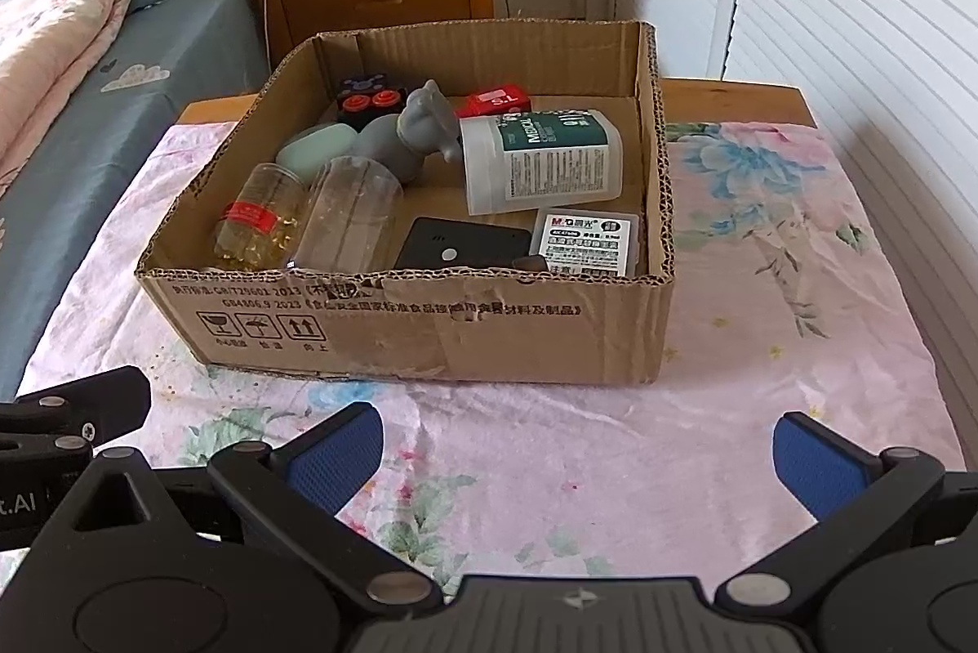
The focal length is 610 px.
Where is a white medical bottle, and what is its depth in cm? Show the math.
Pixel: (544, 159)
Endpoints: (465, 167), (622, 155)
Size in the image = √((622 - 465)² + (167 - 155)²) = 157 px
Real size ≈ 8.1 cm
Depth = focal length · real size / size in the image = 610 · 8.1 / 157 = 31.5 cm
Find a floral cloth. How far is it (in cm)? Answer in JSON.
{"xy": [765, 282], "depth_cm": 33.0}
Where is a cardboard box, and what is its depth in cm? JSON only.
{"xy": [438, 324], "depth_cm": 24.8}
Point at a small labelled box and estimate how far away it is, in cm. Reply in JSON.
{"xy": [589, 241], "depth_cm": 31.1}
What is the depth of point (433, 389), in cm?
28.6
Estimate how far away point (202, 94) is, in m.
0.799
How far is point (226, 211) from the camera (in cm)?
30.7
